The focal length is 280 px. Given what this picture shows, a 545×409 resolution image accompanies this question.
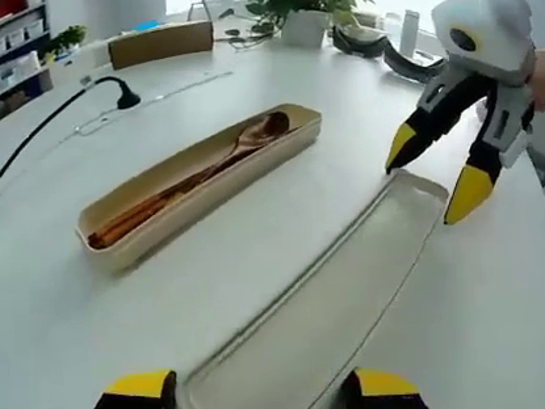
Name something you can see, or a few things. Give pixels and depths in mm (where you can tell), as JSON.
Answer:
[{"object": "beige cutlery case", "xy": [130, 223], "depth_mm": 166}, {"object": "black cable", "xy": [4, 169]}]

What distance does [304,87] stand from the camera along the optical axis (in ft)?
1.367

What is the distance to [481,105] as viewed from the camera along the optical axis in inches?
16.62

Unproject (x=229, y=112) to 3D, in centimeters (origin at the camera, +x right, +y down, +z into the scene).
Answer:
(-5.2, -11.4, 32.5)

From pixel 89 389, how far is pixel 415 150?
0.293 meters

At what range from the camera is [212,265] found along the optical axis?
0.512ft

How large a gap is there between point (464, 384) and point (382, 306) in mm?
70

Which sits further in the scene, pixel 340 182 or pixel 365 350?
pixel 340 182

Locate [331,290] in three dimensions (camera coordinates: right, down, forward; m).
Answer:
(0.033, 0.047, 0.146)

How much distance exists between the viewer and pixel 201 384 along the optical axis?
0.340 feet

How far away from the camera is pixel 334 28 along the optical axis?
71.8 cm

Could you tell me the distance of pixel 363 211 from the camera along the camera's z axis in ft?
0.644

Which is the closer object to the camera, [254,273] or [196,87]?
[254,273]

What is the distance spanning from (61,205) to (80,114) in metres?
0.266

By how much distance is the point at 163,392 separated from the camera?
3.00 inches

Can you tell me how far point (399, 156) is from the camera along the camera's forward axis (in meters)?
0.230

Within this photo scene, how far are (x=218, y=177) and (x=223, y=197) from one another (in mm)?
20

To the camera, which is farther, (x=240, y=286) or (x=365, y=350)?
(x=240, y=286)
